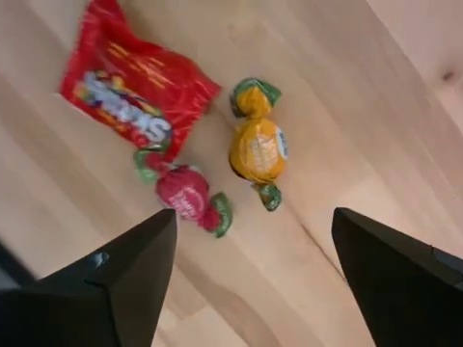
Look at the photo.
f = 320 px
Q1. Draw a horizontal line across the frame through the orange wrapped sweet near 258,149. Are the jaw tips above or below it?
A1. below

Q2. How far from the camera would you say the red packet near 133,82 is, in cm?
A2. ~16.1 centimeters

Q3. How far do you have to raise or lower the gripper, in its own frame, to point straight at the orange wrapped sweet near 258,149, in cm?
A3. 1.3 centimeters up

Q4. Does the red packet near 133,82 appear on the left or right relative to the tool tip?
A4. left

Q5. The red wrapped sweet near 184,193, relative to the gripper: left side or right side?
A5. left

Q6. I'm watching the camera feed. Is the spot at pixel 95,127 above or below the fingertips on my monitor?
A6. above

